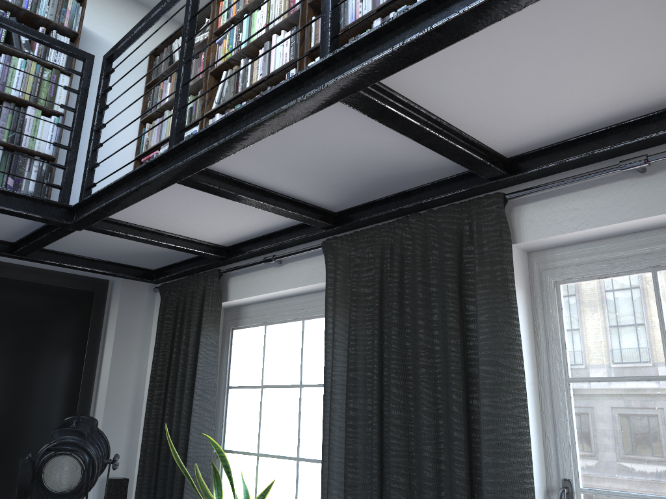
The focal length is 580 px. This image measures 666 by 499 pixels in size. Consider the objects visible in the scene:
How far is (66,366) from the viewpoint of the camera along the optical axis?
11.7ft

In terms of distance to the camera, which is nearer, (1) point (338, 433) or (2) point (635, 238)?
(2) point (635, 238)

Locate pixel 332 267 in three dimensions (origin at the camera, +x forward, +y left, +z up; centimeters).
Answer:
(261, 0, -19)

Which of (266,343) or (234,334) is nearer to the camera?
(266,343)

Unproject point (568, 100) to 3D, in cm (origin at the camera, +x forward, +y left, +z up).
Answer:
(169, -69, 37)

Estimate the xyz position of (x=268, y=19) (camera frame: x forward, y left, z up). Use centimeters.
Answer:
(320, 36, 115)

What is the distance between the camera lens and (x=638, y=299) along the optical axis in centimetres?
187

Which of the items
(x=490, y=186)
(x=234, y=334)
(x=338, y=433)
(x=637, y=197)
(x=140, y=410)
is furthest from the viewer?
(x=140, y=410)

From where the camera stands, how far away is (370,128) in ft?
6.21

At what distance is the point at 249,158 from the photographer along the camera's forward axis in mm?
2141

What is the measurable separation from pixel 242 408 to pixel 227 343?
1.30 ft

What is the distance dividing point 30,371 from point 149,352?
0.71 metres

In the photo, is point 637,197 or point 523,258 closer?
point 637,197

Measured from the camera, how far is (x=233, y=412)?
3.27 metres

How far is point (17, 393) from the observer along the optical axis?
3.35 m

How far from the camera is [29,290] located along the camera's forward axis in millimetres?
3512

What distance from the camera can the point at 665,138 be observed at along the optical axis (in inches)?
68.5

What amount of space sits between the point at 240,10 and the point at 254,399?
2.26 meters

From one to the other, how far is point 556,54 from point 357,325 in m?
1.32

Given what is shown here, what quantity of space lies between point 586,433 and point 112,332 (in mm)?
2921

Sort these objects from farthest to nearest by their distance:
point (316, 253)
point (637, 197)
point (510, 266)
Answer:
point (316, 253) > point (510, 266) > point (637, 197)

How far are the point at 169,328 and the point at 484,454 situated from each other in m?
2.26

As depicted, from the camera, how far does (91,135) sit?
2835mm
